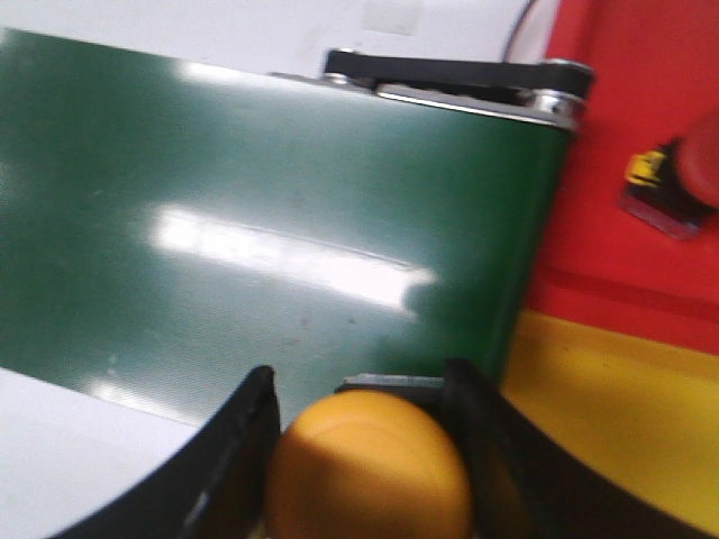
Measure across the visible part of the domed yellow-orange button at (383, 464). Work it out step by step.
Actual size: about 3.2 cm
Edge pixels: (270, 464), (462, 464)
Size in pixels = 462 - 270 = 192 px
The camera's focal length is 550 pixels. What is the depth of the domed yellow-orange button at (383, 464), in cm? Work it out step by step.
Depth = focal length * actual size / size in pixels = 550 * 3.2 / 192 = 9.2 cm
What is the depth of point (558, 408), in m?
0.267
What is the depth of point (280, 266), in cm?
22.7
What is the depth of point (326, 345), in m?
0.222
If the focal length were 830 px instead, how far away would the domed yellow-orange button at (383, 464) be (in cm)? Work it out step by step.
Depth = focal length * actual size / size in pixels = 830 * 3.2 / 192 = 13.8 cm
